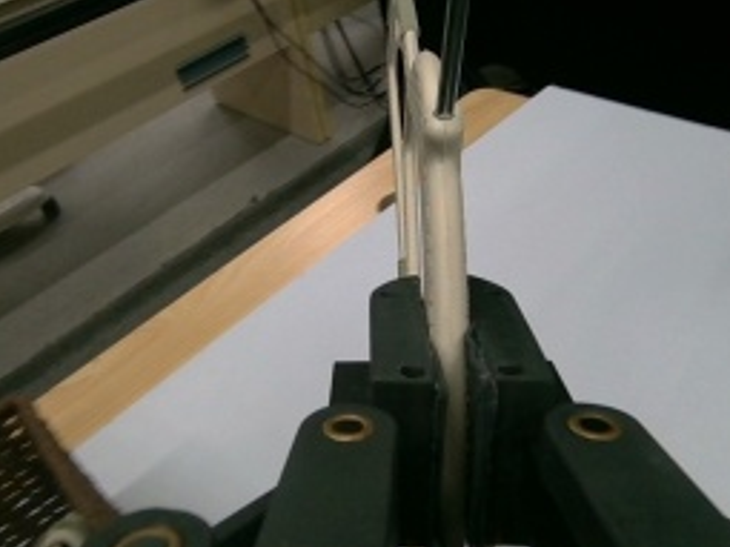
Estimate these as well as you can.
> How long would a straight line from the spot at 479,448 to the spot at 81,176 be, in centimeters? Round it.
216 centimeters
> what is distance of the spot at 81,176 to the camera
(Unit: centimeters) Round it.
201 centimeters
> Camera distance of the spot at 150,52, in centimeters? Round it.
144 centimeters
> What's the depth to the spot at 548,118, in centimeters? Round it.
68 centimeters
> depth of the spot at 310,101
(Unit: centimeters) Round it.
182 centimeters
